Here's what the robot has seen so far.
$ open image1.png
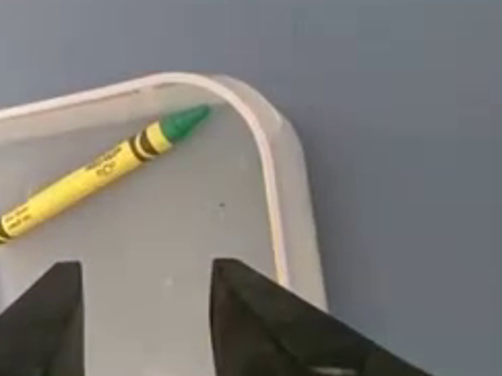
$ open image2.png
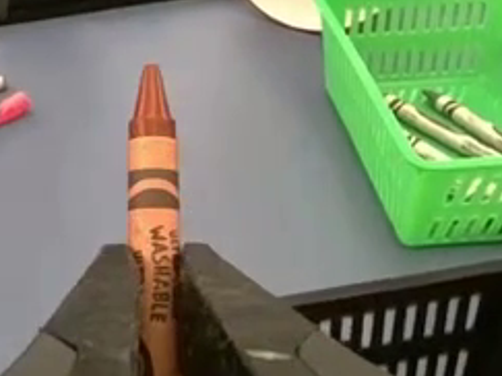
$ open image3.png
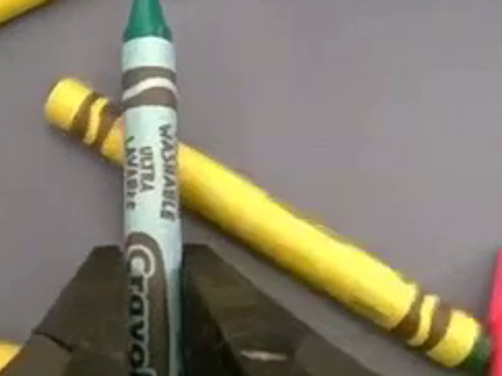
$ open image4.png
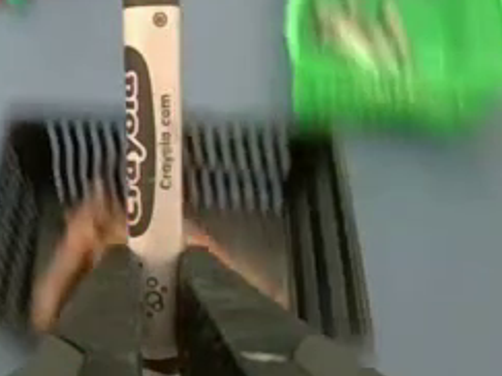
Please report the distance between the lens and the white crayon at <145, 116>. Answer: The white crayon at <145, 116> sits about 3.9 inches away.
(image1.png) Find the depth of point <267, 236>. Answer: Its depth is about 7.7 inches.
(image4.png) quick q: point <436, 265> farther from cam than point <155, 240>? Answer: yes
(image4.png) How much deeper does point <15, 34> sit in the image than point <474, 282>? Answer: Close to 2.7 inches.
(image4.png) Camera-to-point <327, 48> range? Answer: 17.0 inches.
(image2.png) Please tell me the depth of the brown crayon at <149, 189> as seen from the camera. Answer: The brown crayon at <149, 189> sits about 4.2 inches away.
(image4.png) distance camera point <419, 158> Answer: It's about 15.5 inches away.
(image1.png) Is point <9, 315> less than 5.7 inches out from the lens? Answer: yes
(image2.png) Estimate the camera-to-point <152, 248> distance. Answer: Approximately 4.0 inches.
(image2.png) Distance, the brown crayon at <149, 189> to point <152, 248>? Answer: Roughly 0.4 inches.
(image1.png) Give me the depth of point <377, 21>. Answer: It's 7.0 inches away.
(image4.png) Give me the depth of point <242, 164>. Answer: Its depth is about 13.1 inches.
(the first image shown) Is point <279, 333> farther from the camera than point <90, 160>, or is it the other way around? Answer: It would be point <90, 160>.
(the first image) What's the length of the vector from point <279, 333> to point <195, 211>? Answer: Estimated: 4.7 inches.
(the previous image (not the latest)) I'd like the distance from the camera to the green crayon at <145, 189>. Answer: The camera is 4.0 inches from the green crayon at <145, 189>.
